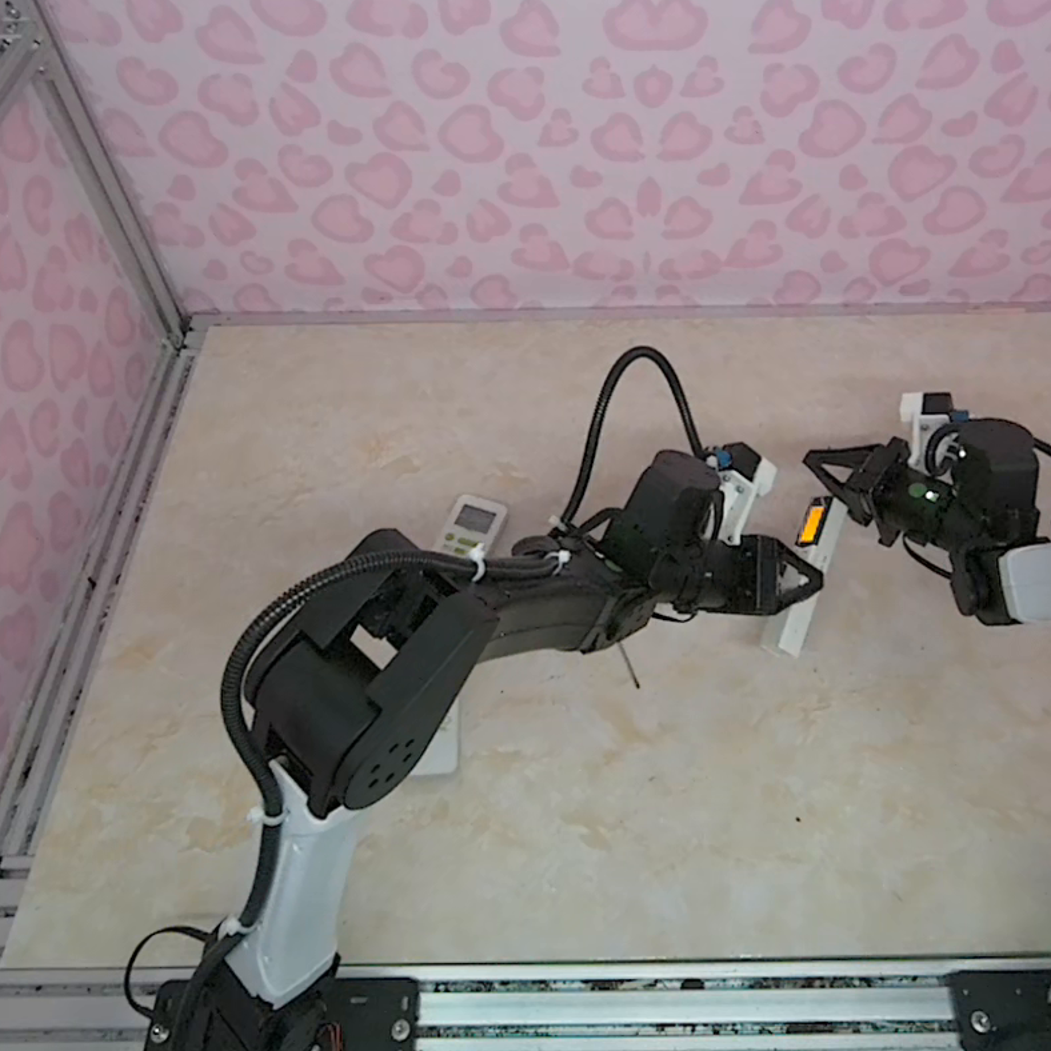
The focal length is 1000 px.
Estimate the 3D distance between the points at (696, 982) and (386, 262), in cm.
81.9
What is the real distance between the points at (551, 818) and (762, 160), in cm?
70.7
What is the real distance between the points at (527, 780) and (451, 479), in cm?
33.2
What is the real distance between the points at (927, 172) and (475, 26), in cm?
52.0
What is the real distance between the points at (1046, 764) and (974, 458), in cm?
30.0
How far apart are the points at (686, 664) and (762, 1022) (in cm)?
28.9
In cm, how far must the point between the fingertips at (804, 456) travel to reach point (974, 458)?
19.8
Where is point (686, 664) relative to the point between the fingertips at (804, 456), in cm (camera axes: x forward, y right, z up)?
-4.8, -12.1, -19.2
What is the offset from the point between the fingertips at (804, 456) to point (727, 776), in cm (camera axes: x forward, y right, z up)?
-10.8, -9.0, -27.5
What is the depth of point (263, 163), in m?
1.088
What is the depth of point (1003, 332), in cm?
122.0
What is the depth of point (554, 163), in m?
1.102
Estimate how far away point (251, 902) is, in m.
0.601
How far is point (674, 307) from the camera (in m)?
1.259
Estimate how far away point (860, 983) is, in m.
0.778
